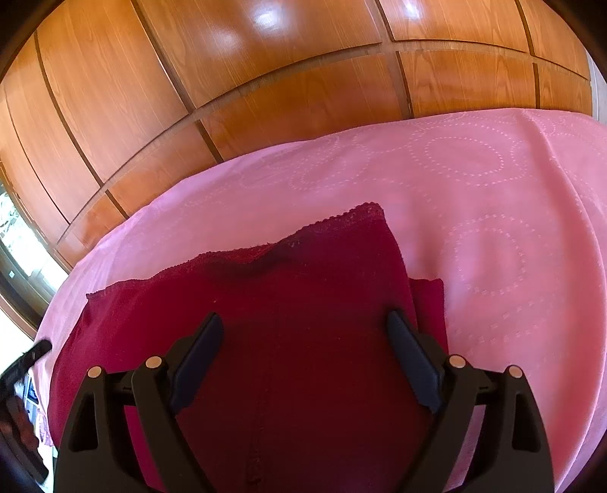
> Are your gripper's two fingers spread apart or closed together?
Spread apart
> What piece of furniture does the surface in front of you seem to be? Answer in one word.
Bed
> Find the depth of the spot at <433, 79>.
roughly 24.9cm
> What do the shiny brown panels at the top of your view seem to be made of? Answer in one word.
Wood
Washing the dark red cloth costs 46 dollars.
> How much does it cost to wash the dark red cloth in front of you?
46 dollars
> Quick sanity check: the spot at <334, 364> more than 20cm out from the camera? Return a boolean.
false
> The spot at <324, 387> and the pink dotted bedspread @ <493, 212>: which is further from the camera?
the pink dotted bedspread @ <493, 212>
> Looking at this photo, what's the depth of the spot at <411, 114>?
roughly 31.2cm
